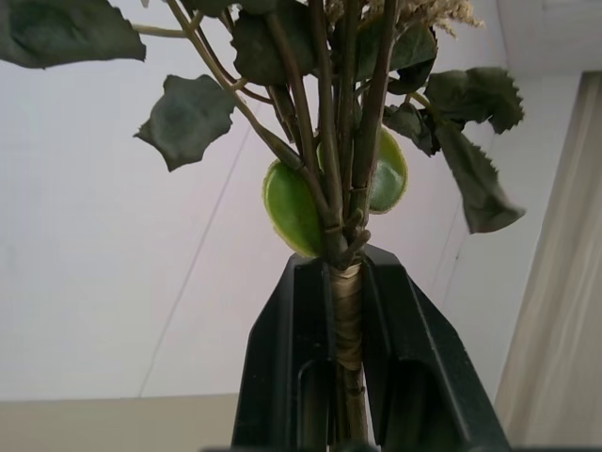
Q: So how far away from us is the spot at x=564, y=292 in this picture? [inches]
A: Around 41.2 in.
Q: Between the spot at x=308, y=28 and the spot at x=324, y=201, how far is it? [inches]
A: Just about 1.5 in.
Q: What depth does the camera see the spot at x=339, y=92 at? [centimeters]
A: Somewhere near 8.3 cm.
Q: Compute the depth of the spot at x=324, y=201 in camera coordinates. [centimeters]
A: Estimated at 8.2 cm.
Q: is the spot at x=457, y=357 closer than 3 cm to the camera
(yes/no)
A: No
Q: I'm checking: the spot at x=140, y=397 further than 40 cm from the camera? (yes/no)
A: Yes
